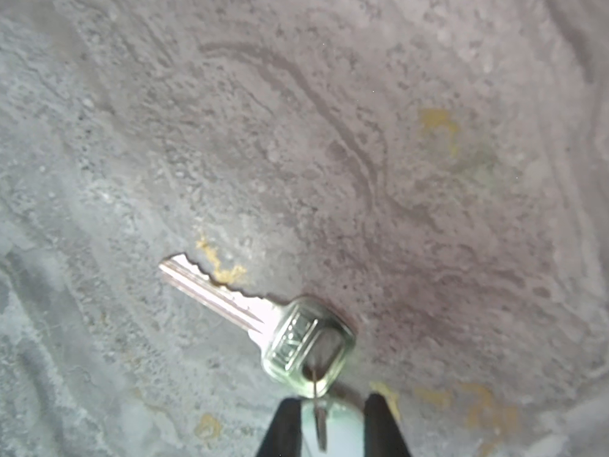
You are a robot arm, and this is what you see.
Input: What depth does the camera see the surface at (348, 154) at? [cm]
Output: 9.4
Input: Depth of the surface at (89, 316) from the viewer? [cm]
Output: 12.0
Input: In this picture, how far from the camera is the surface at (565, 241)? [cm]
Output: 9.2
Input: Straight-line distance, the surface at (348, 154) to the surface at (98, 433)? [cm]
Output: 10.9
